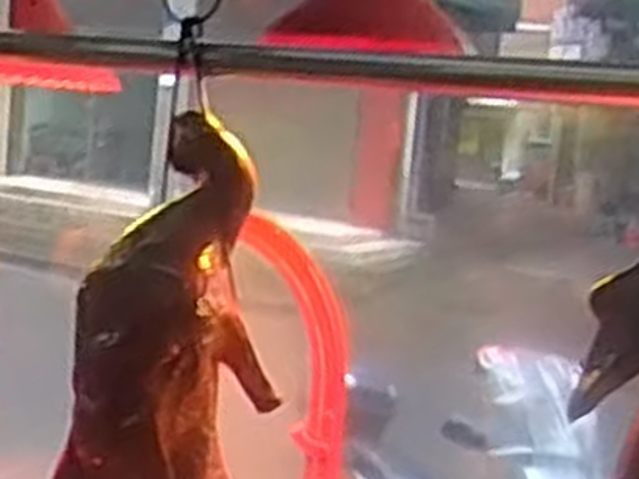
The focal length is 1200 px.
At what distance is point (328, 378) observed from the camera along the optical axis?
48.14 inches

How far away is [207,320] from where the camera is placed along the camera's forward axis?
790mm

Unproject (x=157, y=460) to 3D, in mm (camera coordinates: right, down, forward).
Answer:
(-108, 148, 795)

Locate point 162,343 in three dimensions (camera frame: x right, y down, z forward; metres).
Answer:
(-0.104, 0.069, 0.787)

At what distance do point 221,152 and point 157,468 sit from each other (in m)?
0.219

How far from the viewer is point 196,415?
2.601ft

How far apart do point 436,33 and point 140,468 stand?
0.368 m

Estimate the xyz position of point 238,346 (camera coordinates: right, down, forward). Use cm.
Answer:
(-5.5, 7.3, 80.9)

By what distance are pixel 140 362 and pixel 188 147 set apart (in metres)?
0.154

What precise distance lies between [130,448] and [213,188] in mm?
187

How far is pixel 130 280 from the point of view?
792 millimetres

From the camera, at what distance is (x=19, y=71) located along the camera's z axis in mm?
1076

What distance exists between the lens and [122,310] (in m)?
0.796

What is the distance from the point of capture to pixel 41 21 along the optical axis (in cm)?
115.9

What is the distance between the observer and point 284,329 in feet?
4.157

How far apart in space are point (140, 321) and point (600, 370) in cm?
32.8

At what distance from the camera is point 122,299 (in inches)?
31.29
